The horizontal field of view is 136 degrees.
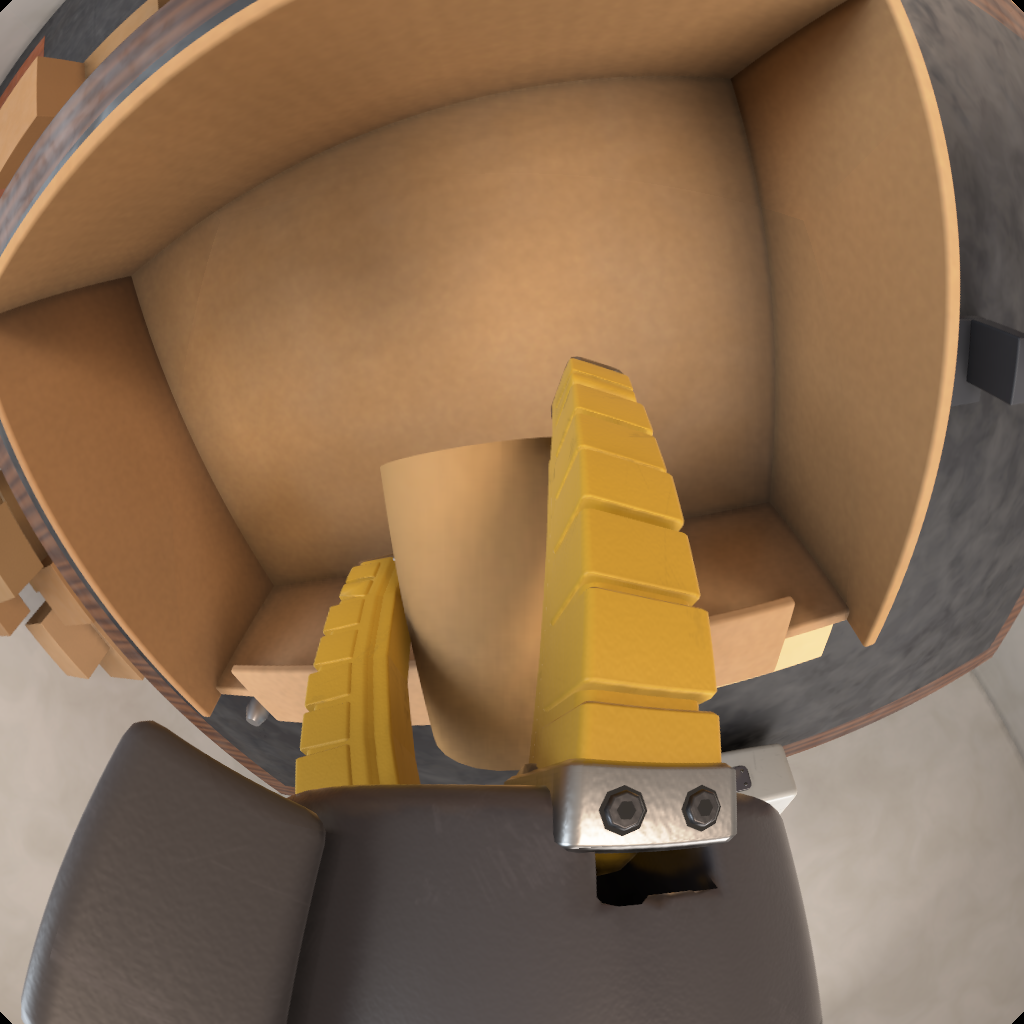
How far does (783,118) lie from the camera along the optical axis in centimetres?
10.2

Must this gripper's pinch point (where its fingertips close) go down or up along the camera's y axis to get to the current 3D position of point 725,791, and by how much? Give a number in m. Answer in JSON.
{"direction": "down", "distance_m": 0.016}

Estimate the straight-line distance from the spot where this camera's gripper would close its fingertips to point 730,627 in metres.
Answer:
0.09

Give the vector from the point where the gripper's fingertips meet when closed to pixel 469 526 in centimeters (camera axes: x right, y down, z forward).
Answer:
(-1.6, -0.8, -3.8)

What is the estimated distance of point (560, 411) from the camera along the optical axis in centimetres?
9.6

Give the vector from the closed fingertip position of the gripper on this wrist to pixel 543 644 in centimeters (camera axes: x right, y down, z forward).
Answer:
(-0.1, 0.9, -7.5)

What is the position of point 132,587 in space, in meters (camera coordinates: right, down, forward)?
(-0.209, 0.042, 0.171)

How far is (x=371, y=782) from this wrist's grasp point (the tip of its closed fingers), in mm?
88

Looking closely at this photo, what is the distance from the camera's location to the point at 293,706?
202mm

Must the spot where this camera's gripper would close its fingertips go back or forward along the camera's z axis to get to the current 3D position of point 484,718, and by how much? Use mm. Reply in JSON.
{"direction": "back", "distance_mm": 34}

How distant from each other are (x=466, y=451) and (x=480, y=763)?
87 mm

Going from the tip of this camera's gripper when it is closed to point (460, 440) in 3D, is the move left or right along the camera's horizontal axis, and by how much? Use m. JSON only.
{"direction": "left", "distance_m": 0.034}

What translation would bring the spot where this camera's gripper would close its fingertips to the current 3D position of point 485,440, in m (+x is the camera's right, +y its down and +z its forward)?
(-0.020, -0.051, 0.092)

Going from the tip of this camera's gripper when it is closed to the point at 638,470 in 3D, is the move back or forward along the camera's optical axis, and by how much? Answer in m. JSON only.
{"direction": "back", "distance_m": 0.074}

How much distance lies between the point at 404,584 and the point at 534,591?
3.7 cm

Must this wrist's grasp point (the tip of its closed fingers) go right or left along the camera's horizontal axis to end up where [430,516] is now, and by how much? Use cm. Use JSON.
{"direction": "left", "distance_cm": 2.6}

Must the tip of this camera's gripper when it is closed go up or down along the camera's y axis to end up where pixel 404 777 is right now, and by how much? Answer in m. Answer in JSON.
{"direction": "down", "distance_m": 0.044}

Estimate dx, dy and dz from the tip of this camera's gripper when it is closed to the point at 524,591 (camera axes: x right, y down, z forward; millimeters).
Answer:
(-3, 8, -36)

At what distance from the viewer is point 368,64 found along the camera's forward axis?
0.08 m
